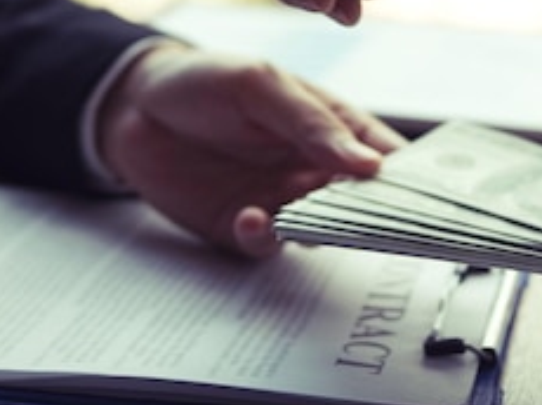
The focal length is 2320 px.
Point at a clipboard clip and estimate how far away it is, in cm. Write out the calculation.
Location: (467, 311)
Endpoints: (439, 356), (507, 271)
Apparent span = sqrt((507 - 439)^2 + (356 - 271)^2) = 109 px
Physical span: about 3.7 cm
Distance = focal length * physical span / apparent span = 2320 * 3.7 / 109 = 78.8 cm
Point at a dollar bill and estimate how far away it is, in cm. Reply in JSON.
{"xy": [512, 208], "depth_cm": 81.3}
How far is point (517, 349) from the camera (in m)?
0.795
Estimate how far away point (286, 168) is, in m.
0.897
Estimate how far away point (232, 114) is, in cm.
90.3
